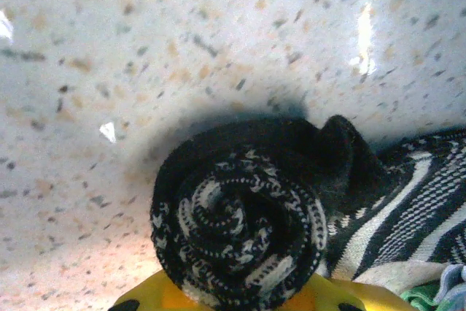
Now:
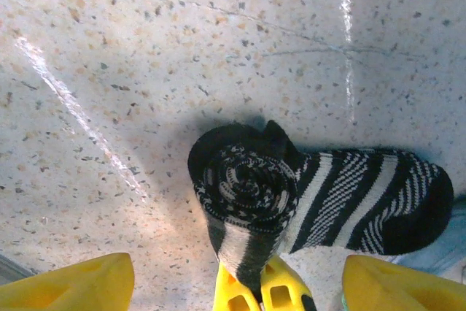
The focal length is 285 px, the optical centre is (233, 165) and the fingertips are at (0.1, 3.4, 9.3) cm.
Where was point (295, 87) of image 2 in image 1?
[389, 25]
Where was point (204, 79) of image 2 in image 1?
[205, 20]
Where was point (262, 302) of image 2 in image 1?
out of view
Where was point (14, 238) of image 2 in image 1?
out of view
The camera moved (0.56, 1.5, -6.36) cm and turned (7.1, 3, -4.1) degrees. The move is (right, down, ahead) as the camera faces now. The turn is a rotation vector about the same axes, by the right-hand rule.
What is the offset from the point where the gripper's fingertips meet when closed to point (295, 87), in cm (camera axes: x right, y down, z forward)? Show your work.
Match in image 1: (389, 25)
Lens distortion: small
Without the rotation = (389, 25) rotated by (-7.1, -3, 4.1) degrees = (371, 79)
Disparity in x = 371 - 295 = 76 px
Pixels from centre = 371 - 233 = 138 px
Depth = (focal length * move right - pixels from centre * move ahead) / disparity = (285 * 0.56 - 138 * (-6.36)) / 76 = (159.6 - (-877.68)) / 76 = 1037.28 / 76 = 13.6 cm
Right of the camera = (x - centre x) * depth / focal length = (295 - 233) * 13.6 / 285 = 3.0 cm
Down from the camera = (y - centre y) * depth / focal length = (87 - 165) * 13.6 / 285 = -3.7 cm
Offset = (right, down, depth) - fingertips = (3.0, -3.7, 13.6) - (0.1, 3.4, 9.3) = (2.9, -7.1, 4.3) cm
Between the fingers? no
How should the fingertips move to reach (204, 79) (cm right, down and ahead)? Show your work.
Match in image 1: (205, 20)
Lens distortion: small
Without the rotation = (205, 20) rotated by (-7.1, -3, 4.1) degrees = (200, 59)
Disparity in y = 59 - 79 = -20 px
Pixels from centre = 59 - 165 = -106 px
Depth = (focal length * move down - pixels from centre * move ahead) / disparity = (285 * 1.5 - (-106) * (-6.36)) / (-20) = (427.5 - 674.16) / (-20) = -246.66 / (-20) = 12.3 cm
Right of the camera = (x - centre x) * depth / focal length = (204 - 233) * 12.3 / 285 = -1.3 cm
Down from the camera = (y - centre y) * depth / focal length = (79 - 165) * 12.3 / 285 = -3.7 cm
Offset = (right, down, depth) - fingertips = (-1.3, -3.7, 12.3) - (0.1, 3.4, 9.3) = (-1.4, -7.1, 3.0) cm
Between the fingers? no
